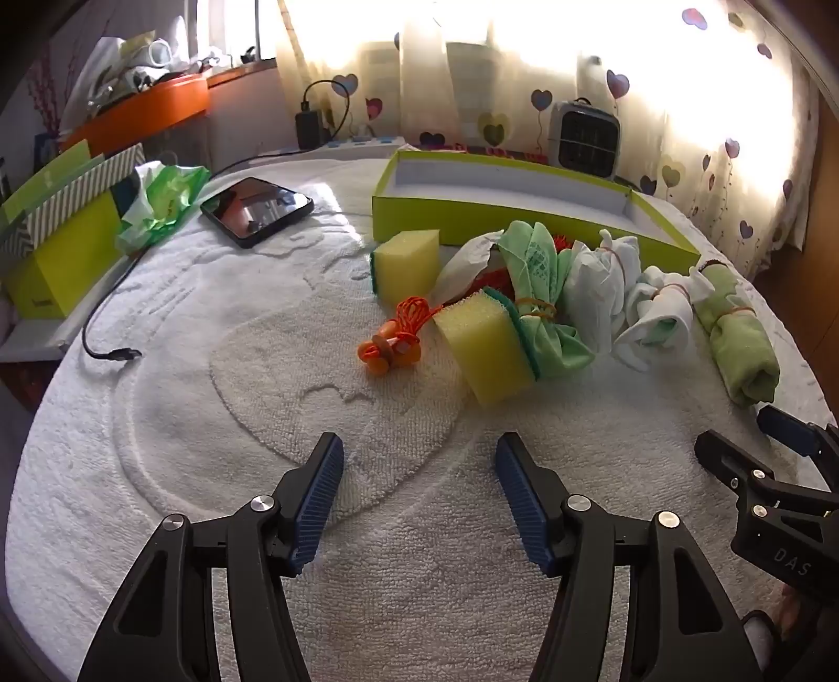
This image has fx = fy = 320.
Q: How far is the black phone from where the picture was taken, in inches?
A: ~9.9in.
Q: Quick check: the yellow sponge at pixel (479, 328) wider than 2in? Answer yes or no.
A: No.
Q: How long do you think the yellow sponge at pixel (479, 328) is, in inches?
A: ~1.7in.
